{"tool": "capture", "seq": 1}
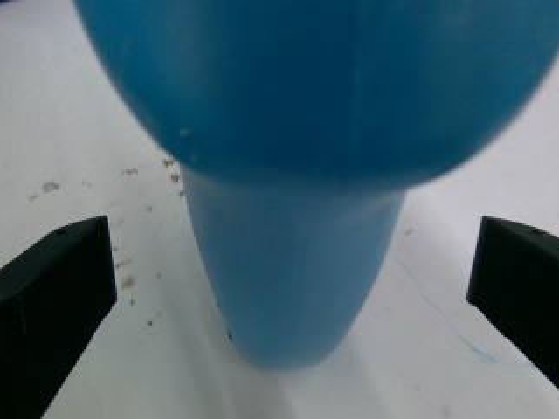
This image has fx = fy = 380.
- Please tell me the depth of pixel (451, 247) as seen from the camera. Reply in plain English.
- Measured from the camera, pixel (451, 247) is 18.2 cm away.
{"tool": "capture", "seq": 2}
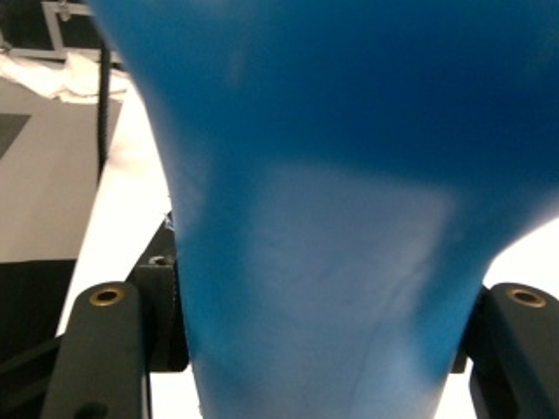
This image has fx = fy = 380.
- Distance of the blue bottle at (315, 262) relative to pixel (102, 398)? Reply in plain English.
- The 3D distance between pixel (102, 398) and the blue bottle at (315, 262) comes to 3.4 cm.
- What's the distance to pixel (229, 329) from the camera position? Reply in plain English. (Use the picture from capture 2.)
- Along the camera's viewing axis, pixel (229, 329) is 6.7 cm out.
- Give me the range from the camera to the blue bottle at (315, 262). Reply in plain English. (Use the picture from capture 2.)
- Along the camera's viewing axis, the blue bottle at (315, 262) is 5.4 cm out.
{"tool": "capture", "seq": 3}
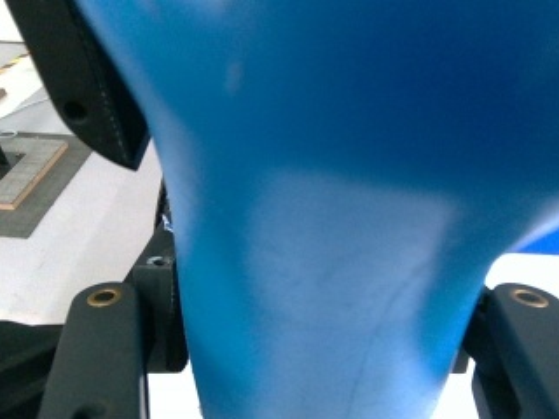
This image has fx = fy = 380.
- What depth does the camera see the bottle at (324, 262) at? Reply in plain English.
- From the viewpoint of this photo, the bottle at (324, 262) is 5.7 cm away.
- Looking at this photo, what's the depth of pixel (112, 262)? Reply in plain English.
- The depth of pixel (112, 262) is 106.3 cm.
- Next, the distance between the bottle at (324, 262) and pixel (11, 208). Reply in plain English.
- The bottle at (324, 262) and pixel (11, 208) sit about 144.2 cm from each other.
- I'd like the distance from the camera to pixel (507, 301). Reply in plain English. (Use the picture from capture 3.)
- Measured from the camera, pixel (507, 301) is 7.5 cm away.
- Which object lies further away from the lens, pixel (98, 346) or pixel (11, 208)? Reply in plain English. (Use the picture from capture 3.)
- Out of pixel (98, 346) and pixel (11, 208), the one further from the camera is pixel (11, 208).
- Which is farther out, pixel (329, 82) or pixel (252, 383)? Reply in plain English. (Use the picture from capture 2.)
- Of pixel (329, 82) and pixel (252, 383), the one farther from the camera is pixel (252, 383).
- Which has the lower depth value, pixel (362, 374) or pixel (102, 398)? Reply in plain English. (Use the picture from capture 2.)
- The nearer to the camera, of pixel (362, 374) and pixel (102, 398), is pixel (102, 398).
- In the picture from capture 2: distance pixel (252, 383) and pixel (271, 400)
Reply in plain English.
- Measured in 3D, the distance from pixel (252, 383) to pixel (271, 400) is 0.6 cm.
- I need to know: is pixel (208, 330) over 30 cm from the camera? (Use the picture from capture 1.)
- No.
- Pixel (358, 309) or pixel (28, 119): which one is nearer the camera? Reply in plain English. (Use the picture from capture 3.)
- Of pixel (358, 309) and pixel (28, 119), the camera is closer to pixel (358, 309).
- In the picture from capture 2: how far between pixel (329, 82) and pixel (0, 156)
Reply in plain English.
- The real-world distance between pixel (329, 82) and pixel (0, 156) is approximately 164.2 cm.
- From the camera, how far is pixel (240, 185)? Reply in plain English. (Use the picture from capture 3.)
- Pixel (240, 185) lies at roughly 5.1 cm from the camera.
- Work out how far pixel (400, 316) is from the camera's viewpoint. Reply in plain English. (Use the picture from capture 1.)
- Relative to the camera, pixel (400, 316) sits at a depth of 16.7 cm.
